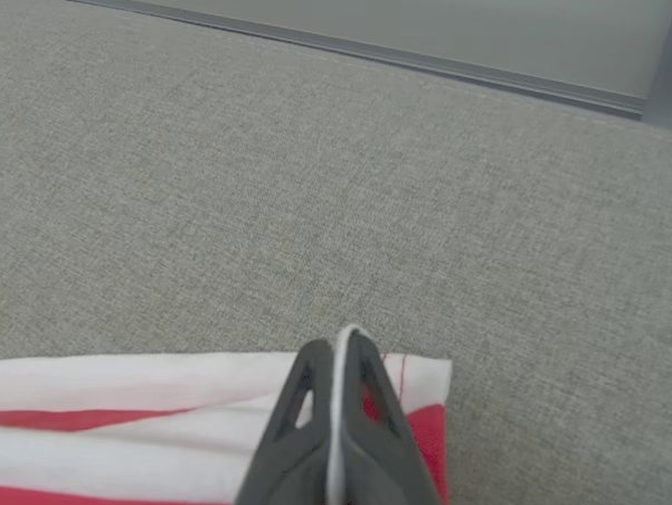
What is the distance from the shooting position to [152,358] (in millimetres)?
189

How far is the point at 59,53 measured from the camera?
28.9 cm

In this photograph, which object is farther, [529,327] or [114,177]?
[114,177]

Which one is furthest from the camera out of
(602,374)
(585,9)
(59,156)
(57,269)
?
(585,9)

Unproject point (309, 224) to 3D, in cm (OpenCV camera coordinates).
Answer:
(-1.0, -1.0, 20.8)

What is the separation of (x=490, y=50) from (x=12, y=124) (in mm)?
390

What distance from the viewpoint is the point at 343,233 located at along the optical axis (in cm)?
20.4

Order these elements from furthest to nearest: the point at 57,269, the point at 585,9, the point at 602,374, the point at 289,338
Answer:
1. the point at 585,9
2. the point at 57,269
3. the point at 289,338
4. the point at 602,374

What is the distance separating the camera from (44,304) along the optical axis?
0.691 feet

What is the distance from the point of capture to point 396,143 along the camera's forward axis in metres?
0.222

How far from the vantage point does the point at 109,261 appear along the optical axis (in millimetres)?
215

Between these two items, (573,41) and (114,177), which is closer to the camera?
(114,177)

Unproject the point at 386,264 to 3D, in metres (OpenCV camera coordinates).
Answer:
(0.017, 0.005, 0.195)

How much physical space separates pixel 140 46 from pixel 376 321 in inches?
7.67

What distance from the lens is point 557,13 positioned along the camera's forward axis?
1.400 feet

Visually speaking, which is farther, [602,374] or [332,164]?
[332,164]

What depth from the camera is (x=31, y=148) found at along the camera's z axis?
10.04 inches

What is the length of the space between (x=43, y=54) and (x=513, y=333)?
27.4 centimetres

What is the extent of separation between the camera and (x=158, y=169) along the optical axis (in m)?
0.235

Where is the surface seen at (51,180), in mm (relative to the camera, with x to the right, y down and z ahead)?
(-125, -31, 242)

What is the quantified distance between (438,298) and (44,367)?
0.460 feet

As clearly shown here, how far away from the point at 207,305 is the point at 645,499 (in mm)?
147
